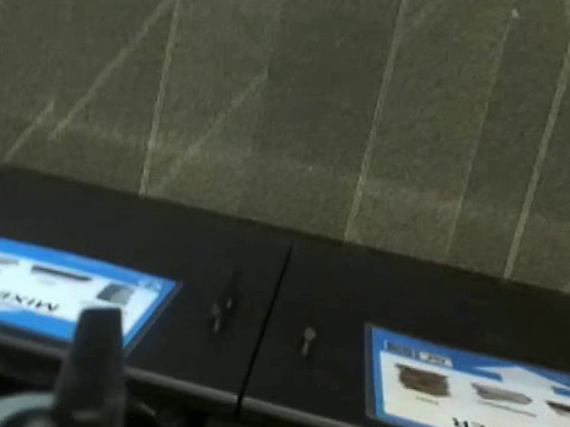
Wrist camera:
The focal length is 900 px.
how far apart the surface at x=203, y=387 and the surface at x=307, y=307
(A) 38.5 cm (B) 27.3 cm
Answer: B
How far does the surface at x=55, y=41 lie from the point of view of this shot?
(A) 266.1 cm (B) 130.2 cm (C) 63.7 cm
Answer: B
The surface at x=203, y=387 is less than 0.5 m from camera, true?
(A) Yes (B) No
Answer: B
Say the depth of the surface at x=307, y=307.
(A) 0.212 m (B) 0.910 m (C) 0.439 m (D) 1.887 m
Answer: B
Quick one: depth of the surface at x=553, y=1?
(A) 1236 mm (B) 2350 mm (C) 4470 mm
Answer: A
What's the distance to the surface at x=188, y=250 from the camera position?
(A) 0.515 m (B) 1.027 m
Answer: B
